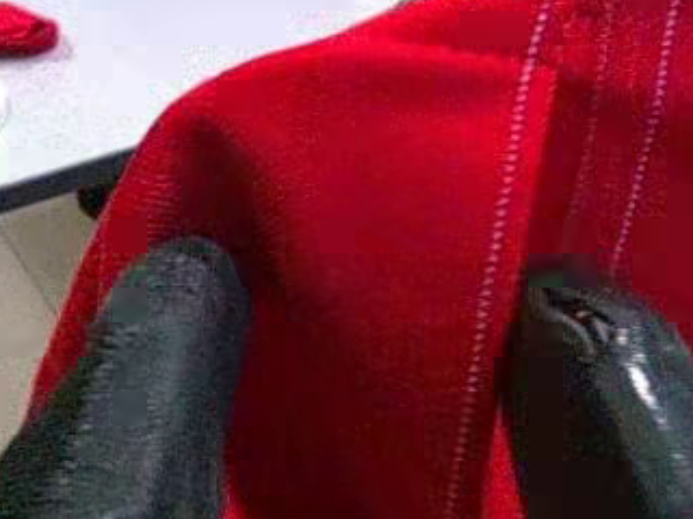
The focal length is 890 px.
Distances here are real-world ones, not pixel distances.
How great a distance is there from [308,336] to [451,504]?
0.024m

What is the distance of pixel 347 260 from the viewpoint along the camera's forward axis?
0.093 m

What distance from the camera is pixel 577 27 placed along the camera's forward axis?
0.093 m

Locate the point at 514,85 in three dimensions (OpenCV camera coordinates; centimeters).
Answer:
(1.7, -1.8, 9.2)

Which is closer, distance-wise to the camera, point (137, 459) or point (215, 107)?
point (137, 459)

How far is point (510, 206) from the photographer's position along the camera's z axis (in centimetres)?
9.1

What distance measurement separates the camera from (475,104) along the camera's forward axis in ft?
0.302

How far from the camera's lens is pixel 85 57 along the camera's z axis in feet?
1.997

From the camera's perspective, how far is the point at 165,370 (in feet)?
0.246

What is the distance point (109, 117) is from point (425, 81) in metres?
0.461

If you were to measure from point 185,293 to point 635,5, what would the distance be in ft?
0.185

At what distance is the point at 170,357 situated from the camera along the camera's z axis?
0.077m

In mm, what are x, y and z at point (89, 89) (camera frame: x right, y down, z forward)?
(-169, -111, 559)

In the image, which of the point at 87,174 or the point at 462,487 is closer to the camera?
the point at 462,487

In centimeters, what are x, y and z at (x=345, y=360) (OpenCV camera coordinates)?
(0.0, 1.1, 9.5)

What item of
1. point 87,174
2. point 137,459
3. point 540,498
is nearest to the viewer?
point 137,459

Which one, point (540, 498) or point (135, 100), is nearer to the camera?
point (540, 498)

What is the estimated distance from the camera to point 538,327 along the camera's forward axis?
85mm

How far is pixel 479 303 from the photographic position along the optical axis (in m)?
0.091

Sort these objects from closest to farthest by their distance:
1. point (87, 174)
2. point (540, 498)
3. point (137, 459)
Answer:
point (137, 459) < point (540, 498) < point (87, 174)

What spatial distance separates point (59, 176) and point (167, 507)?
43.4cm

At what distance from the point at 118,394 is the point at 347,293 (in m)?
0.032
